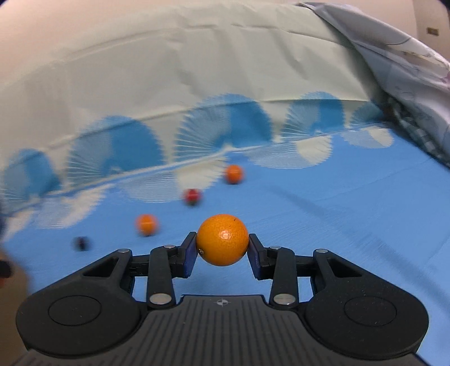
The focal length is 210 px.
The physical width of the smooth orange seen at (x=233, y=173) comes out to 4 centimeters.
The camera depth at the smooth orange seen at (x=233, y=173) is 42 centimeters.
